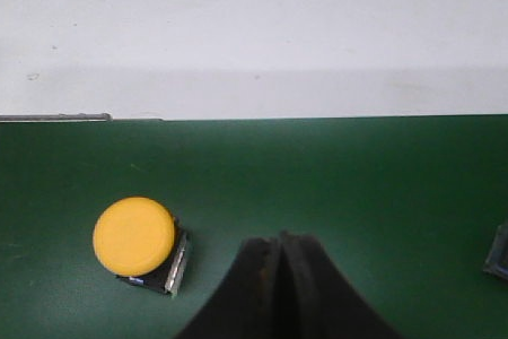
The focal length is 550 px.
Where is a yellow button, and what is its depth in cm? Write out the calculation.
Pixel: (133, 234)
Endpoints: (104, 266), (163, 206)
Span in the image = √((163 - 104)² + (266 - 206)²) = 84 px
Physical span ≈ 4.2 cm
Depth = focal length × physical span / span in the image = 550 × 4.2 / 84 = 27.5 cm
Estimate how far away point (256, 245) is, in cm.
11.5
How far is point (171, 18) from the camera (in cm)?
47.0
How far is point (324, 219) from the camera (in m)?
0.346
